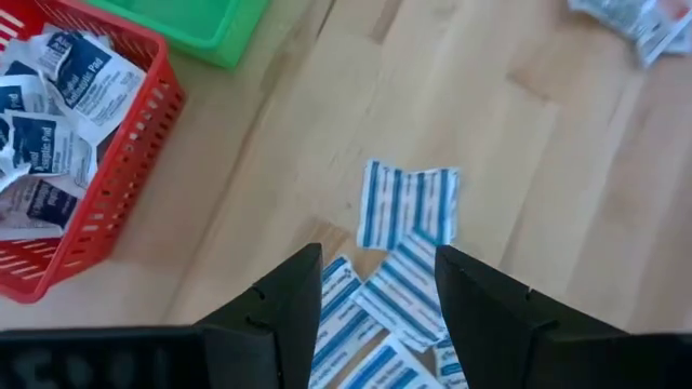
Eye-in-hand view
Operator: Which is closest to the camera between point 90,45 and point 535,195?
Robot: Point 90,45
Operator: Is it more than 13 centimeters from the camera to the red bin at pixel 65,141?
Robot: Yes
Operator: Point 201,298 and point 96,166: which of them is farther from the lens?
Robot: Point 201,298
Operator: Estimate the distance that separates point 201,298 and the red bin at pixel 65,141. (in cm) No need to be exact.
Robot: 12 centimeters
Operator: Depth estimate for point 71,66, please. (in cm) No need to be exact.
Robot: 19 centimeters
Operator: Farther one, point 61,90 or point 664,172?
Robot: Point 664,172
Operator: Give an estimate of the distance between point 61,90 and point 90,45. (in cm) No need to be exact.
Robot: 3 centimeters
